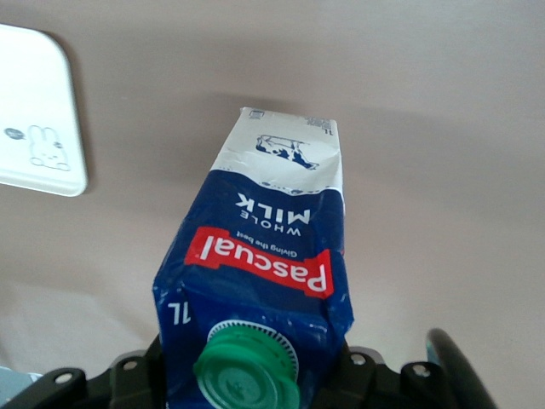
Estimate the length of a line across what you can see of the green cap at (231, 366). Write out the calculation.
True size ≈ 3.3 cm
Opposite edges: (193, 366), (295, 366)
Size in the image = 295 - 193 = 102 px
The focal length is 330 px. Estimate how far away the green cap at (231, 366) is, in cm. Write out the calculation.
Distance = focal length * true size / size in the image = 330 * 3.3 / 102 = 10.7 cm
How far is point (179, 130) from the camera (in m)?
0.422
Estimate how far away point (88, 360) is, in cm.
73.9
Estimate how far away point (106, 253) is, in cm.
55.6
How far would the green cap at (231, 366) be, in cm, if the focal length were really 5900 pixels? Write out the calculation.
Distance = focal length * true size / size in the image = 5900 * 3.3 / 102 = 190.9 cm
